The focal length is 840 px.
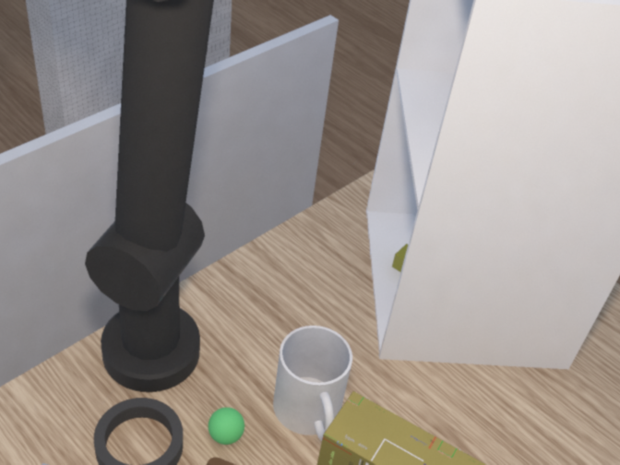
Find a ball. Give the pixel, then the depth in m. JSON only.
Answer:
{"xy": [226, 425], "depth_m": 0.951}

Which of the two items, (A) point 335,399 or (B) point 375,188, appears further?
(B) point 375,188

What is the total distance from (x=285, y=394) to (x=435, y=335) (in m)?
0.217

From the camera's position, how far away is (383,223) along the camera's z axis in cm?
126.4

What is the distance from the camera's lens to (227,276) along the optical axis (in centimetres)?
116.5

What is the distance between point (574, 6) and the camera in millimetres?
734

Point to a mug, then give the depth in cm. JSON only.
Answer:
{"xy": [315, 364], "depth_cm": 103.4}

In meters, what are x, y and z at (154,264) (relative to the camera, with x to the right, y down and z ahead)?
(-0.162, 0.033, 0.869)

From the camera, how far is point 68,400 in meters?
0.997

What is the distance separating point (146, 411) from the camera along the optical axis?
0.982 m

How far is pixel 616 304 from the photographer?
1204 millimetres

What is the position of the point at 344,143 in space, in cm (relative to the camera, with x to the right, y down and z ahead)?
(10.1, -26.0, 243.7)

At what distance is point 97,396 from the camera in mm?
1006

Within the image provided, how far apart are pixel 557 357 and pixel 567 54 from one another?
1.535 feet

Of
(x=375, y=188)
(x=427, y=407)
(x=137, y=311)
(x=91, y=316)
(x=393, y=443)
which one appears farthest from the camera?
(x=91, y=316)

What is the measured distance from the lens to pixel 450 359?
43.05 inches

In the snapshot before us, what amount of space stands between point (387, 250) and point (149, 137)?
0.544 m

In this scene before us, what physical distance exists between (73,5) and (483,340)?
1.375 metres

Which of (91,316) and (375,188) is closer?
(375,188)
